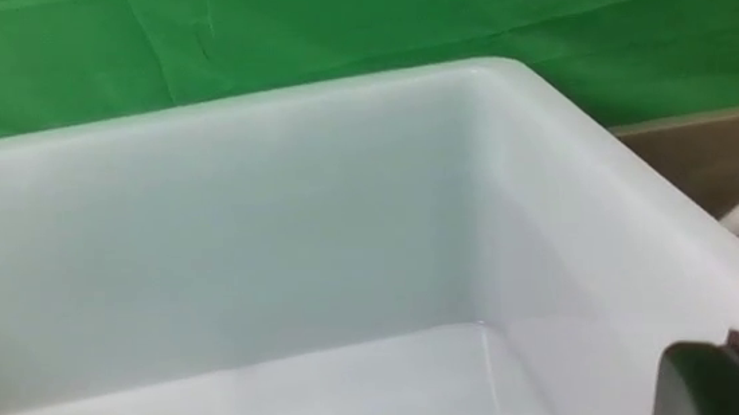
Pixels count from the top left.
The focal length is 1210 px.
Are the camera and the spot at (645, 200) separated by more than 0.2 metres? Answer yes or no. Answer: Yes.
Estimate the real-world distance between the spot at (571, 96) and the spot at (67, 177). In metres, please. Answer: 0.287 metres.
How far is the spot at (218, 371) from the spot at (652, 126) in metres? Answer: 0.280 metres.
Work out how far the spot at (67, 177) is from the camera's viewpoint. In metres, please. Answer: 0.629 metres.
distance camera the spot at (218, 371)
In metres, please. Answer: 0.683 metres.
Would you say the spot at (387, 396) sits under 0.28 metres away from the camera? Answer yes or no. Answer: No.
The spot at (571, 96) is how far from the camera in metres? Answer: 0.700 metres.
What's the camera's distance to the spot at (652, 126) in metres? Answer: 0.691 metres.
